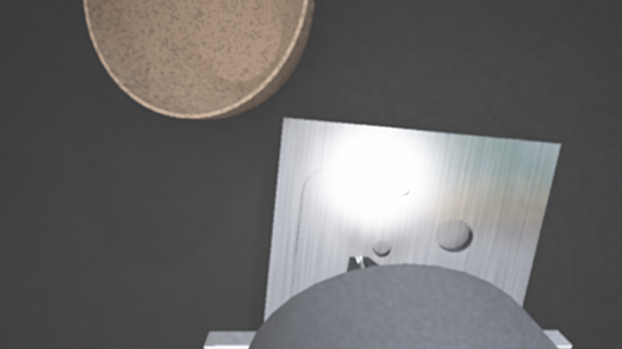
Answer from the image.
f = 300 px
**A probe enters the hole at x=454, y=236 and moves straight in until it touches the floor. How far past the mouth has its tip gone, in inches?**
0.3

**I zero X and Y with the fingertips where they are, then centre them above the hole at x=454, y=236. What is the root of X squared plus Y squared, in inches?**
2.1

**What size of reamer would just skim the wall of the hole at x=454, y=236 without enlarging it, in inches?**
0.8

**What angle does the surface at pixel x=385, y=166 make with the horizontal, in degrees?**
0

